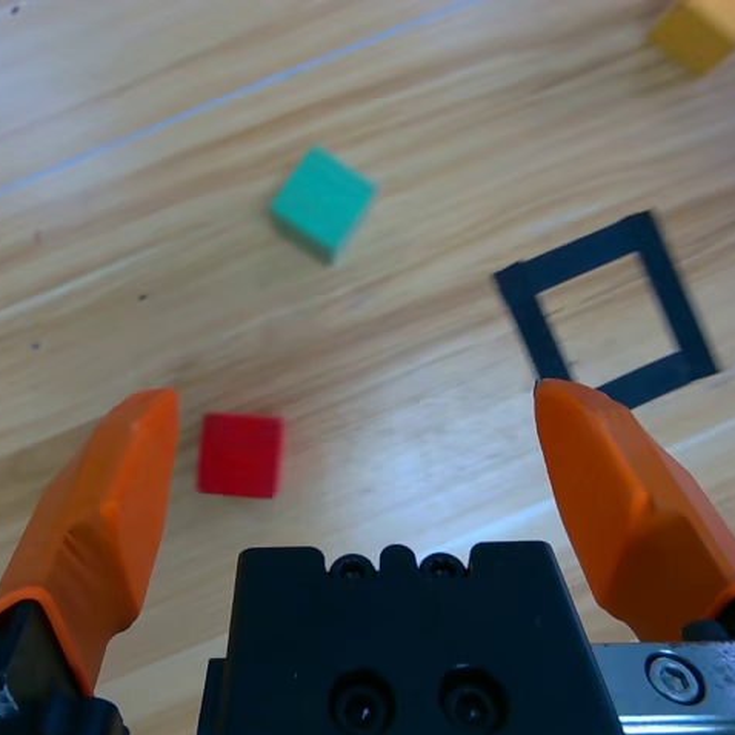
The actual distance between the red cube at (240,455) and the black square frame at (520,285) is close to 184 millimetres.
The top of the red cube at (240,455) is 34 millimetres above the table.
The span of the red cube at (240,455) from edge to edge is 42 millimetres.
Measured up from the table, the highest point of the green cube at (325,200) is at 41 millimetres.
